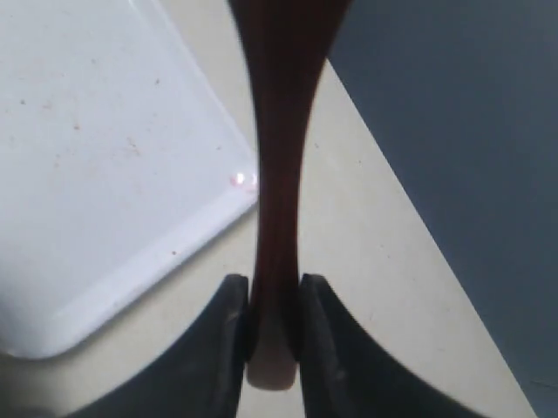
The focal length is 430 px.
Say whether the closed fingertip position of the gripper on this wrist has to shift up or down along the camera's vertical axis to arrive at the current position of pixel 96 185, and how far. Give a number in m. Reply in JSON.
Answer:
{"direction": "up", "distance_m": 0.035}

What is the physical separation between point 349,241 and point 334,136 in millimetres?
94

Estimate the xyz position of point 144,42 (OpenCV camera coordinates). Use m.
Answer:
(-0.089, -0.100, 0.290)

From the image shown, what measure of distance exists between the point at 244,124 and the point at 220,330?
0.823 feet

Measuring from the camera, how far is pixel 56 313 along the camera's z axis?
0.22 m

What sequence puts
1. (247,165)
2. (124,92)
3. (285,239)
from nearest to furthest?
1. (285,239)
2. (124,92)
3. (247,165)

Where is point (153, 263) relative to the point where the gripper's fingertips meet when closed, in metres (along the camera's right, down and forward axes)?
(-0.073, 0.011, 0.135)

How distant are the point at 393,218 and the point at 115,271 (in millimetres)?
255

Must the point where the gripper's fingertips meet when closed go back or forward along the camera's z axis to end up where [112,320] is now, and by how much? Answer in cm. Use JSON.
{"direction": "forward", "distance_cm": 11.9}

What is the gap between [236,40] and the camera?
0.34 meters

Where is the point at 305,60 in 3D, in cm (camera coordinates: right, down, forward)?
(0.5, -2.3, 7.4)

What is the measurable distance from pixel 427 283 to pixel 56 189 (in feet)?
1.07

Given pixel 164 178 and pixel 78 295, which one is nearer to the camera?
pixel 78 295

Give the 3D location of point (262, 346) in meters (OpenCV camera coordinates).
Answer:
(-0.004, 0.038, 0.107)

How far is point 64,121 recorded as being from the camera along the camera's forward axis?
0.814 feet

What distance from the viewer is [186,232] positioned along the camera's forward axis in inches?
10.70

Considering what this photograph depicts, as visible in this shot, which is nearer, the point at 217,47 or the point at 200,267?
the point at 200,267

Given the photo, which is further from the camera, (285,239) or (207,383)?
(285,239)

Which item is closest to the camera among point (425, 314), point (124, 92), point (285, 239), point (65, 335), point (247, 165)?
point (285, 239)

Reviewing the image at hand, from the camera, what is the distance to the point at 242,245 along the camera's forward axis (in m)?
0.30

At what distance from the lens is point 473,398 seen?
40.8cm

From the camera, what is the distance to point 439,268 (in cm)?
42.4

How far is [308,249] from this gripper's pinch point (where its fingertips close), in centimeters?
21.3

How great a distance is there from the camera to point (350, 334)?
8.5 cm

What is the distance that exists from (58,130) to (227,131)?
10.9 centimetres

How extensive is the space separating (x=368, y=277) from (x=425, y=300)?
0.08 m

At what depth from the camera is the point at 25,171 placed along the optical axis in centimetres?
23.0
